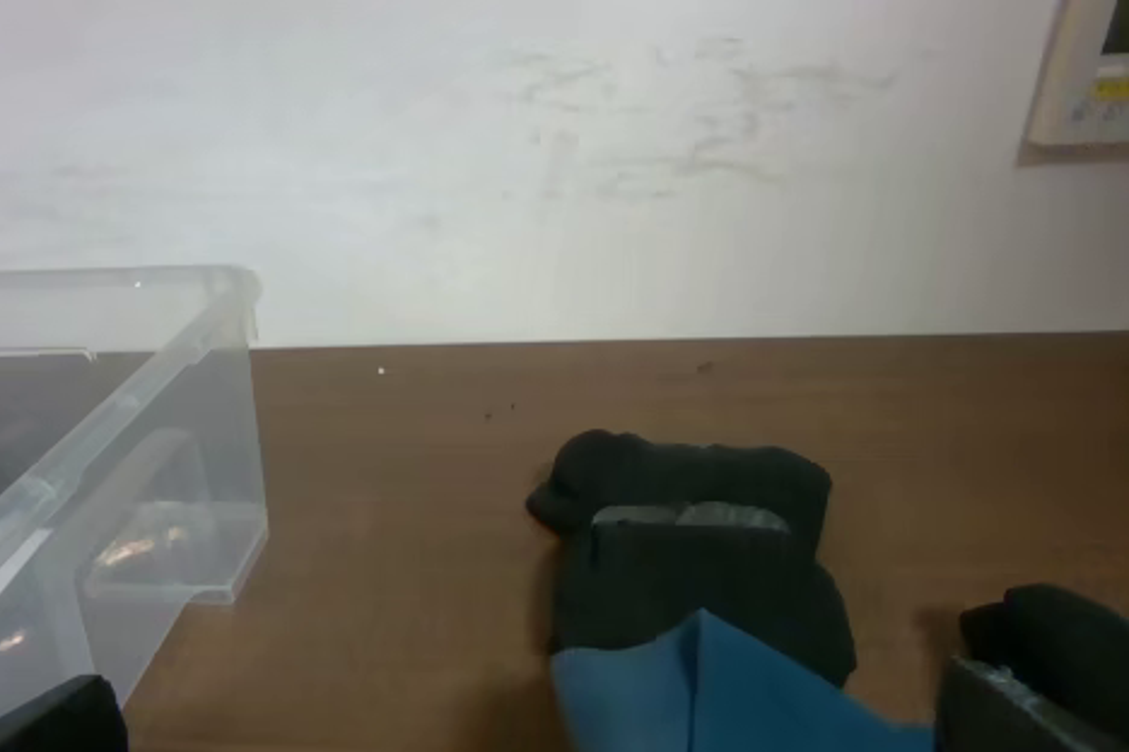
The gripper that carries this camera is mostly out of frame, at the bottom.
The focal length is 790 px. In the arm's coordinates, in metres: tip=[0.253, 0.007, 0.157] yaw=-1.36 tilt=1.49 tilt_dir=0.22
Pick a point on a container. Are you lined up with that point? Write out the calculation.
Container: at (75, 432)
Where the gripper would land, going straight down: below the picture
Offset right in the picture ≈ -0.133 m
Offset up in the picture ≈ 0.143 m
Picture right, in the arm's axes = (cos(yaw), sin(yaw)) = (cos(-1.36), sin(-1.36)) = (0.209, -0.978)
Picture up, in the arm's axes = (-sin(yaw), cos(yaw)) = (0.978, 0.209)
Move = offset right × picture right + offset up × picture up = -0.133 × (0.209, -0.978) + 0.143 × (0.978, 0.209) = (0.112, 0.160) m
Goal = tip + move = (0.253, 0.007) + (0.112, 0.160) = (0.365, 0.167) m
Distance to move = √(0.112² + 0.160²) = 0.195 m
Lined up (within 0.02 m)? 0.195 ≥ 0.02, so no
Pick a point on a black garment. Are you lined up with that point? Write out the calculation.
Black garment: at (616, 471)
Where the gripper would land, going straight down: below the picture
Offset right in the picture ≈ 0.053 m
Offset up in the picture ≈ 0.277 m
Picture right, in the arm's axes = (cos(yaw), sin(yaw)) = (cos(-1.36), sin(-1.36)) = (0.209, -0.978)
Picture up, in the arm's axes = (-sin(yaw), cos(yaw)) = (0.978, 0.209)
Move = offset right × picture right + offset up × picture up = 0.053 × (0.209, -0.978) + 0.277 × (0.978, 0.209) = (0.282, 0.006) m
Goal = tip + move = (0.253, 0.007) + (0.282, 0.006) = (0.535, 0.013) m
Distance to move = √(0.282² + 0.006²) = 0.282 m
Lined up (within 0.02 m)? 0.282 ≥ 0.02, so no
